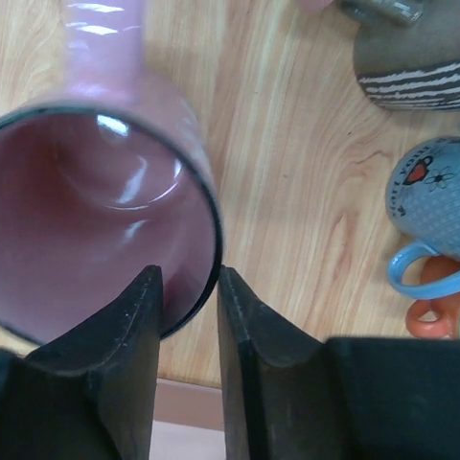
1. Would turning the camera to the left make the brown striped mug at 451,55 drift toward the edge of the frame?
Yes.
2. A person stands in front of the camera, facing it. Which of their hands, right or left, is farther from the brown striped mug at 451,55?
Right.
